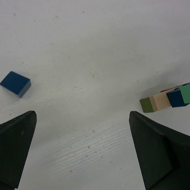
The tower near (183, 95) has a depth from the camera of 28 centimetres.
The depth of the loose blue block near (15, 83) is 23 centimetres.
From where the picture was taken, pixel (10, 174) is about 10 centimetres away.
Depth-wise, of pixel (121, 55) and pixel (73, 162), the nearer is pixel (73, 162).
